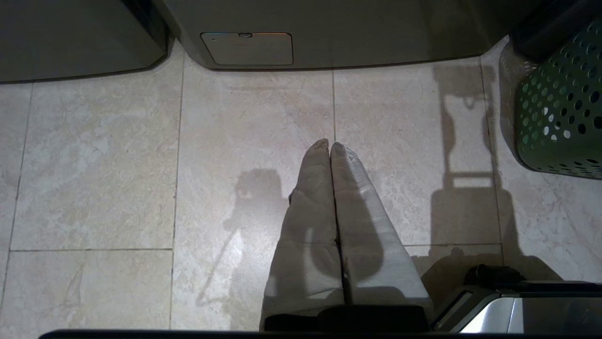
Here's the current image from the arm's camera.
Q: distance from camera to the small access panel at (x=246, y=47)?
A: About 57.8 centimetres.
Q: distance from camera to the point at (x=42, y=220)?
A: About 61.4 centimetres.
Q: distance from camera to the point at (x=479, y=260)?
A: About 61.1 centimetres.
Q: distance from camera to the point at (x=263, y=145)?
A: About 64.3 centimetres.
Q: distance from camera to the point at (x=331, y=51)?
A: About 61.1 centimetres.
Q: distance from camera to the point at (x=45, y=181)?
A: About 62.4 centimetres.
